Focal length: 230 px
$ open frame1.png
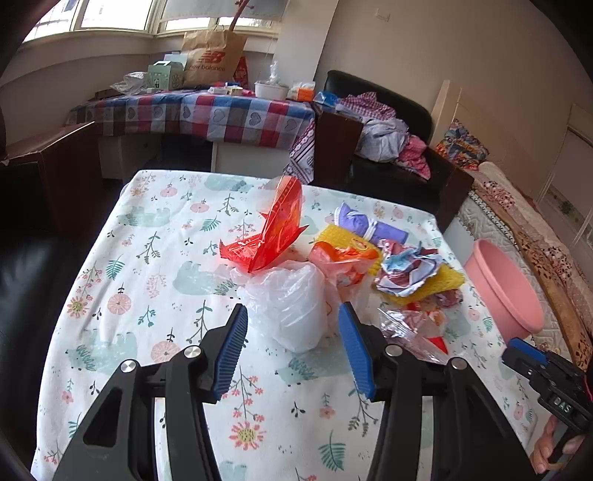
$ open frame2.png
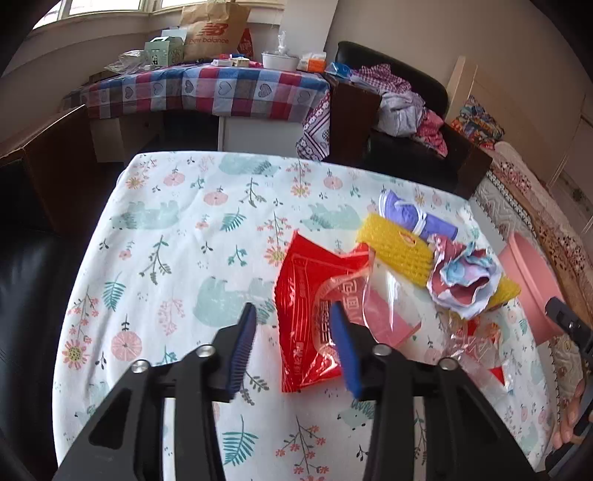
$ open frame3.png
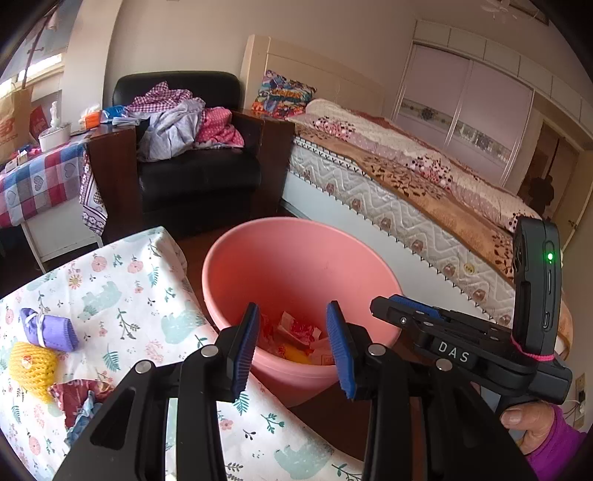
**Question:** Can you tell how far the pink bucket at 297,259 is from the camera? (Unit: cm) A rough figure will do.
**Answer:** 35 centimeters

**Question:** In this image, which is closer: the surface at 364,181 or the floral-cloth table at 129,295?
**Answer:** The floral-cloth table at 129,295

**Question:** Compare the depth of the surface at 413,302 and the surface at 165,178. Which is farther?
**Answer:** The surface at 165,178

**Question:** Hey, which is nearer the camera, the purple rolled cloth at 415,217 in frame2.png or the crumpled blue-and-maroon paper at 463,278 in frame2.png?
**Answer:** The crumpled blue-and-maroon paper

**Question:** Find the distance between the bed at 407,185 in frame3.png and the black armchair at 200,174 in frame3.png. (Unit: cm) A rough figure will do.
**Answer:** 81 centimeters

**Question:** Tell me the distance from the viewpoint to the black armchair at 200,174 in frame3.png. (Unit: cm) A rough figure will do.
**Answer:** 84 centimeters

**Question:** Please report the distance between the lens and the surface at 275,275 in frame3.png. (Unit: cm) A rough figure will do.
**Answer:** 36 centimeters

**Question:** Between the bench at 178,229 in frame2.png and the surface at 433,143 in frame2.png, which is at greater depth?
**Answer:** The surface at 433,143 in frame2.png

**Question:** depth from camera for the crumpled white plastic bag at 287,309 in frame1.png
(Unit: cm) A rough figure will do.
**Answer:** 14 centimeters

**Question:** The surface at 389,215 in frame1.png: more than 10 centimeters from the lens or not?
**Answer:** Yes

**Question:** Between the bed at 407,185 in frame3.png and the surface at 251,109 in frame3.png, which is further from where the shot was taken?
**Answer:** The surface at 251,109 in frame3.png

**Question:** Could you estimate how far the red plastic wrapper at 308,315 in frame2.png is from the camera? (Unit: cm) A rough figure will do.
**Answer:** 12 centimeters

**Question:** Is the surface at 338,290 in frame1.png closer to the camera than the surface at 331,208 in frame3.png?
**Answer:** Yes

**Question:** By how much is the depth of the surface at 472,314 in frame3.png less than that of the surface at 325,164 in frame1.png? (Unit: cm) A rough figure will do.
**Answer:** 26 centimeters

